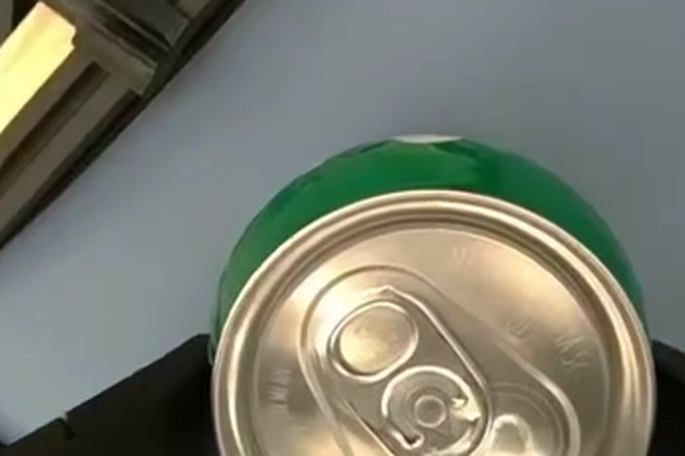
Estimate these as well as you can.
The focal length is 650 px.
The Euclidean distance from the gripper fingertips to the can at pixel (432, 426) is 2.5 cm.
